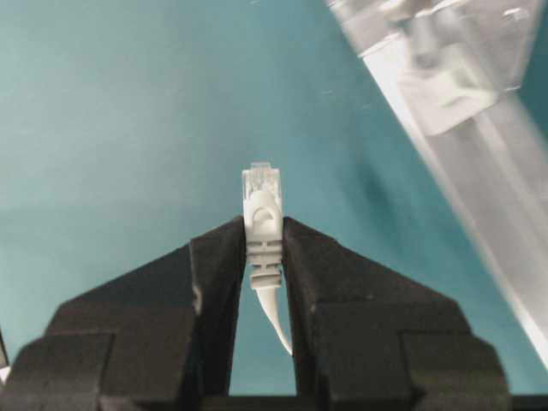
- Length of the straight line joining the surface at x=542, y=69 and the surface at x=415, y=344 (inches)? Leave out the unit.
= 5.7
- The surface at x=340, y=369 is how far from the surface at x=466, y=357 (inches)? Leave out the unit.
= 0.7
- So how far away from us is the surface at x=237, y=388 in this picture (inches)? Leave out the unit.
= 8.6
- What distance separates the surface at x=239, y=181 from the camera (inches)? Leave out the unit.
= 8.4
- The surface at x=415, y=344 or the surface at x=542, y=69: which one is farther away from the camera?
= surface at x=542, y=69
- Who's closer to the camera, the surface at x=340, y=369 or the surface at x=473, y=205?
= surface at x=340, y=369
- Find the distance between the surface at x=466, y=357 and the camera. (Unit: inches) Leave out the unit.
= 2.9
